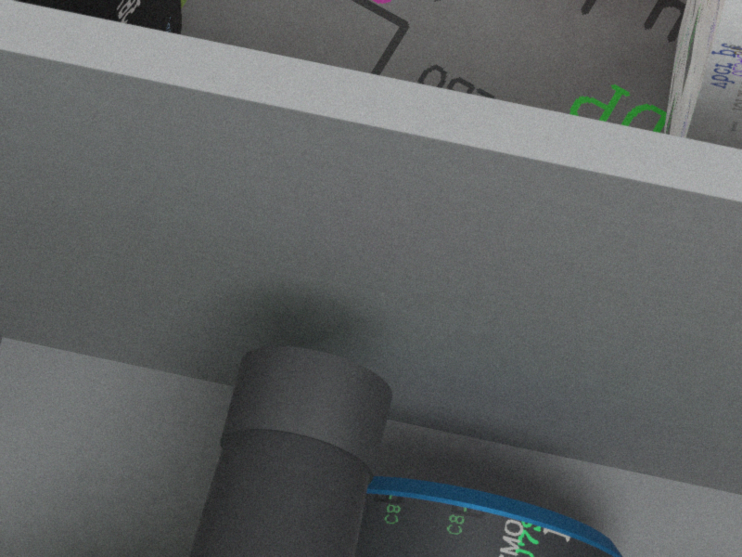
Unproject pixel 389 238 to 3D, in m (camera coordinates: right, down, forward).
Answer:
(0.003, -0.008, 0.531)

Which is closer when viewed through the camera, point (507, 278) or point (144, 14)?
point (507, 278)

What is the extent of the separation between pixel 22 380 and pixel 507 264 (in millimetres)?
190

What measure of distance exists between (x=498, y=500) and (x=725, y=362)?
65 millimetres

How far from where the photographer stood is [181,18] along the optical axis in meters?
0.70

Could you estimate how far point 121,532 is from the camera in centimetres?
67.2

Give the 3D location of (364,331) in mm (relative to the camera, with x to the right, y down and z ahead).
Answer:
(-1, 11, 603)

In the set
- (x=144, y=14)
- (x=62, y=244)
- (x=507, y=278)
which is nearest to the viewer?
(x=507, y=278)

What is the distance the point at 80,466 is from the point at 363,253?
0.16 m

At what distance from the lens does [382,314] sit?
58.6cm

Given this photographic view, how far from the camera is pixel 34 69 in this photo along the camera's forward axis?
0.48 metres

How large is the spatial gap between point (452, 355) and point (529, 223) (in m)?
0.11

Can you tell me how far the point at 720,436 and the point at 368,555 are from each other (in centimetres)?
8.4

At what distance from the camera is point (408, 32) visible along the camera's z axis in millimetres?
709

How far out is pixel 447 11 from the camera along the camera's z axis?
2.331ft

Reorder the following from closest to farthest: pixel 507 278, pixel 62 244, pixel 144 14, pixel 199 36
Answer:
1. pixel 507 278
2. pixel 62 244
3. pixel 144 14
4. pixel 199 36

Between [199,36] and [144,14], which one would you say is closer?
[144,14]

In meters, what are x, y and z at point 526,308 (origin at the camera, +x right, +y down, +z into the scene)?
(0.031, 0.006, 0.557)

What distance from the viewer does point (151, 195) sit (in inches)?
21.22

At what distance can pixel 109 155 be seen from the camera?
520 millimetres

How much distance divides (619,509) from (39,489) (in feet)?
0.46

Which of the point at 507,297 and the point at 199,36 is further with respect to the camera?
the point at 199,36

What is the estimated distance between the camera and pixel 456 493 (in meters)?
0.60
